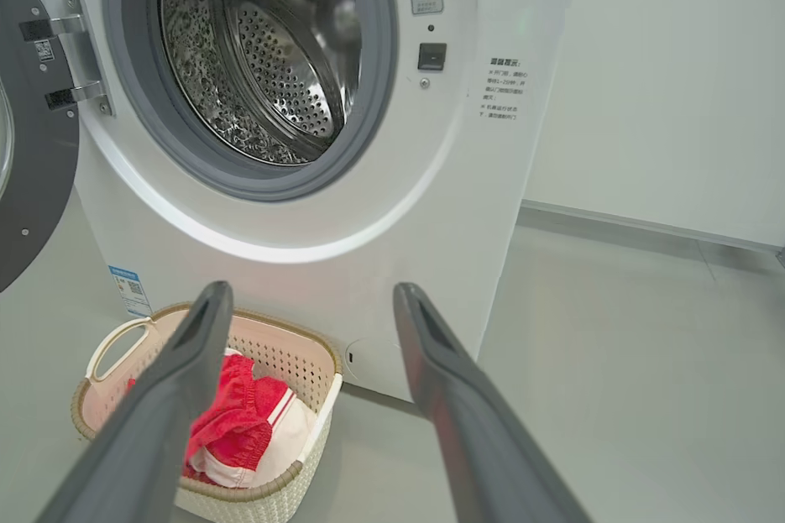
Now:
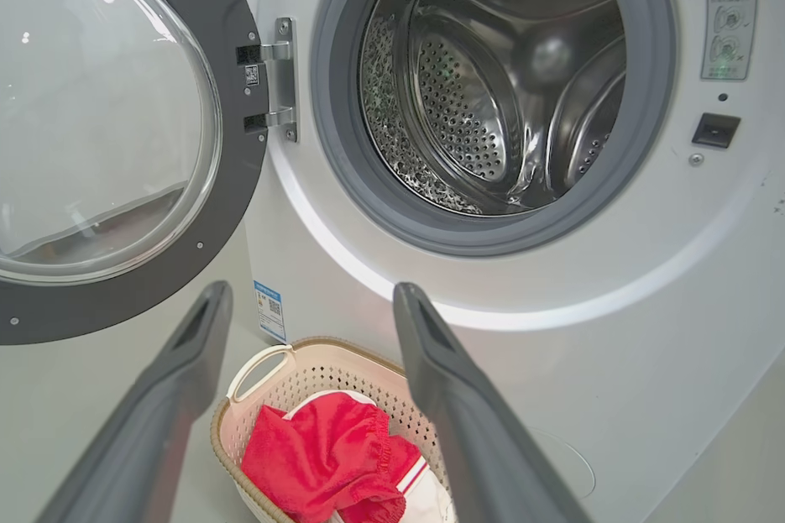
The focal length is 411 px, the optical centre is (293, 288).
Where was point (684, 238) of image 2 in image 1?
[432, 152]
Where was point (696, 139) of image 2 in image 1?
[420, 66]
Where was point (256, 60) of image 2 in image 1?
[47, 35]
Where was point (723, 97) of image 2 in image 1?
[431, 28]
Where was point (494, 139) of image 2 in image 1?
[318, 99]
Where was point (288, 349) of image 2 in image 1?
[147, 321]
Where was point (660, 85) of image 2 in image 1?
[385, 24]
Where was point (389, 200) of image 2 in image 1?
[216, 162]
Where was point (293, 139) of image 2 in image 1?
[108, 113]
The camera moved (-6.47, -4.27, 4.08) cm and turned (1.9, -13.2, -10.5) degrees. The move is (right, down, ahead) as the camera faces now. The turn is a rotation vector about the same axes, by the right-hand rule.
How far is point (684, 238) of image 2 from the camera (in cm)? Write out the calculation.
Same point in image 1: (432, 152)
Lens distortion: too large to triangulate
Depth by eye ~ 29.5 cm
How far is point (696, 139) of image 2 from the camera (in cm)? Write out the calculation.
Same point in image 1: (420, 66)
Lens distortion: too large to triangulate
Depth by eye ~ 26.8 cm
